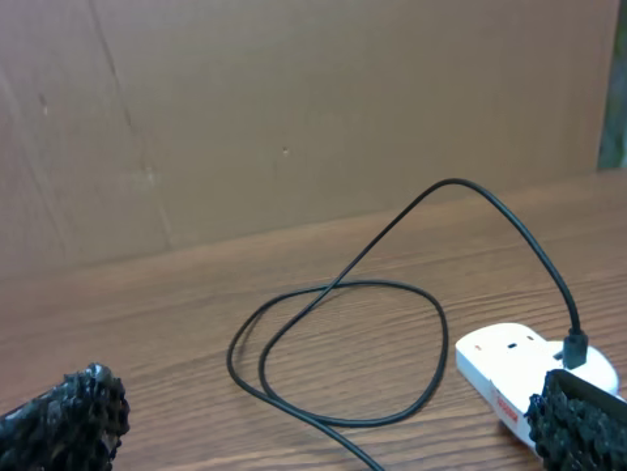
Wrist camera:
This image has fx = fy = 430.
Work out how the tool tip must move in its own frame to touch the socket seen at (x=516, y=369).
You'd move 11.1 cm right, 11.3 cm down and 13.1 cm forward.

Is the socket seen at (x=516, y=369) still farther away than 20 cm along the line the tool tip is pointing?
no

